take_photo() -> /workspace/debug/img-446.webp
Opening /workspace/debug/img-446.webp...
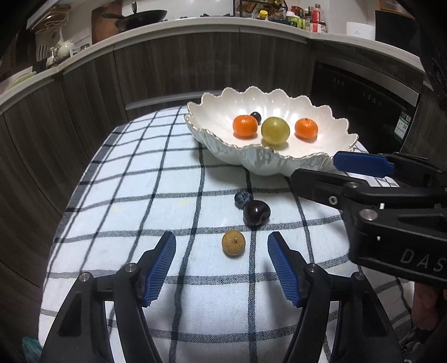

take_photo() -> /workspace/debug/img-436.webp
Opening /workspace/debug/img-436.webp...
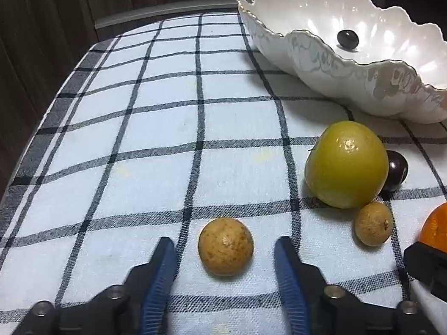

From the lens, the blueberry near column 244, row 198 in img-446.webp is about 18.7 cm away.
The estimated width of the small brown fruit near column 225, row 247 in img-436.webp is 2.5 cm.
